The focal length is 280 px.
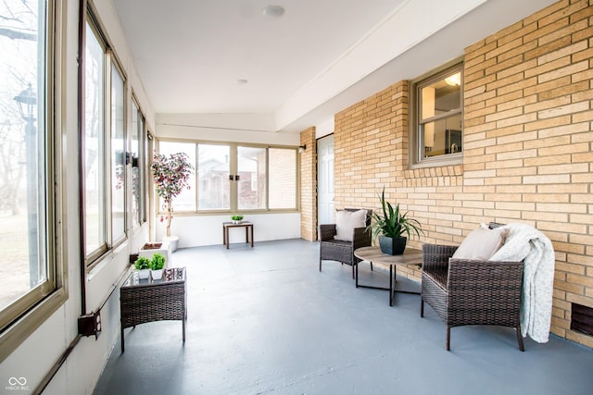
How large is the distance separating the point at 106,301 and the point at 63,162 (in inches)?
43.0

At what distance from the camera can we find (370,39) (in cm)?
332

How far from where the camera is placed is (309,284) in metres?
3.50

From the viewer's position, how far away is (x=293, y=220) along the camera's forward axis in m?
6.96

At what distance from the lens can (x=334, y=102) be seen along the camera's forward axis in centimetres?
459

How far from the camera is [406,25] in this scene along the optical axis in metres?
2.83

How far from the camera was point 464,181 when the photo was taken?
295cm

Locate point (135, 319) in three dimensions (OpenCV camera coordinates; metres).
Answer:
(-1.23, 0.94, 2.12)

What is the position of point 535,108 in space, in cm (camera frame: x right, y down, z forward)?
(202, -75, 234)

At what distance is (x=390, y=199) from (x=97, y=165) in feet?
11.3

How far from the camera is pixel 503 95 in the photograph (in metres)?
2.57

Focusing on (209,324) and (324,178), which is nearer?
(209,324)

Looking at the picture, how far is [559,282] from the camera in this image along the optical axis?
2.21 meters

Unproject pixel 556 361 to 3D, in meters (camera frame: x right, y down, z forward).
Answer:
(1.82, 1.15, 1.94)

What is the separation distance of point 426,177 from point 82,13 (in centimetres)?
345

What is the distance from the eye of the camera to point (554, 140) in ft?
7.27

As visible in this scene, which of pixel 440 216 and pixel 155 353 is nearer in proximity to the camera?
pixel 155 353

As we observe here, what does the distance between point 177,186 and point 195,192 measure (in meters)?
0.90

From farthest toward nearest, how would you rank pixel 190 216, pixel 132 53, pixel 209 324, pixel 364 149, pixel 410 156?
pixel 190 216
pixel 364 149
pixel 410 156
pixel 132 53
pixel 209 324

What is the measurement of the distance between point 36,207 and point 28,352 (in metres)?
0.56

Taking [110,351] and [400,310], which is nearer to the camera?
[110,351]

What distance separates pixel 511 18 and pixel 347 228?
2837mm

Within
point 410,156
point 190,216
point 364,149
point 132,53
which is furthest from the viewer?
point 190,216
